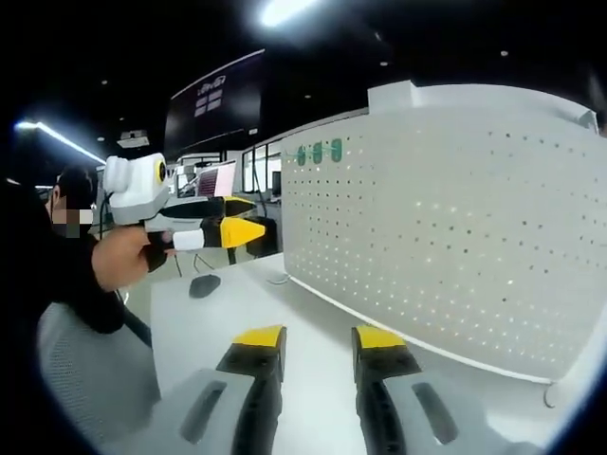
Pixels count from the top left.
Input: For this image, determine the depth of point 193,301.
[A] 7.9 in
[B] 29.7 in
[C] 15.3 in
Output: [C] 15.3 in
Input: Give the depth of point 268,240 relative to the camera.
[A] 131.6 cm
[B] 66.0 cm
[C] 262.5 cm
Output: [C] 262.5 cm
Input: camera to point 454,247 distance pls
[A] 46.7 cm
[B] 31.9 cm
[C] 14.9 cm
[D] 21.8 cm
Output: [D] 21.8 cm
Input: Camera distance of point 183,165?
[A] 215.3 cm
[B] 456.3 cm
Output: [B] 456.3 cm
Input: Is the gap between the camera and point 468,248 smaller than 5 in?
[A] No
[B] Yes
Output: [A] No
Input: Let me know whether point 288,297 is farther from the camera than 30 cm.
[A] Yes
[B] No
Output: [A] Yes
